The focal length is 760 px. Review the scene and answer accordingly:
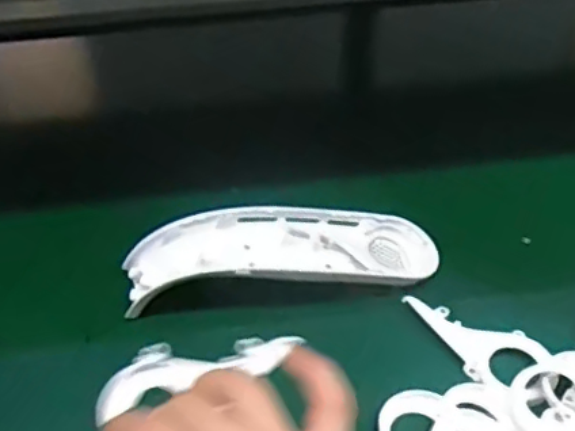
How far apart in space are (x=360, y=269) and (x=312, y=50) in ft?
2.791

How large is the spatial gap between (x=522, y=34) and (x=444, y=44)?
0.130m

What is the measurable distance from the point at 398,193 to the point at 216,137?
68.0 centimetres

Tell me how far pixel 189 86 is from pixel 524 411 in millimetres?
873

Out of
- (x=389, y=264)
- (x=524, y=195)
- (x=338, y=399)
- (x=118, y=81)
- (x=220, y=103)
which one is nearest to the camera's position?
(x=338, y=399)

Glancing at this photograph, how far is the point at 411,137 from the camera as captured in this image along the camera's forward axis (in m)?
1.314

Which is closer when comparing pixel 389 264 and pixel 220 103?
pixel 389 264

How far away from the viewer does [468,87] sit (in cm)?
125.5

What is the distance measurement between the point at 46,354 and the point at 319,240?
0.602 ft

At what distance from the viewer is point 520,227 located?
55.0 centimetres

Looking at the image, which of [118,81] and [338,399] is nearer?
[338,399]

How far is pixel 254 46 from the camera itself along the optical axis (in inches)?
47.73

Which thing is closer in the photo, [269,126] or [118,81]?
[118,81]

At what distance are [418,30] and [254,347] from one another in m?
1.035

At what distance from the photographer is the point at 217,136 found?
123.1 centimetres

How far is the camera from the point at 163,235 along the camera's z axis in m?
0.477

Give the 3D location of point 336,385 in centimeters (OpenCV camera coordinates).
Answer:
(2.0, 7.1, 31.2)

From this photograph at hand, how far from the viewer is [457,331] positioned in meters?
0.443

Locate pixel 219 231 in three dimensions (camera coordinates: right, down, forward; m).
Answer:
(-0.043, 0.010, 0.475)

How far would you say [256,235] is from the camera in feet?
1.576

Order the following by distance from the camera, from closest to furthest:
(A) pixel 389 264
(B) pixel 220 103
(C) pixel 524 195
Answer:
1. (A) pixel 389 264
2. (C) pixel 524 195
3. (B) pixel 220 103

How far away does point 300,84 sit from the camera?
128.7 cm

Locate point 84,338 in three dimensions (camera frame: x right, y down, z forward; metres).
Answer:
(-0.126, 0.076, 0.462)
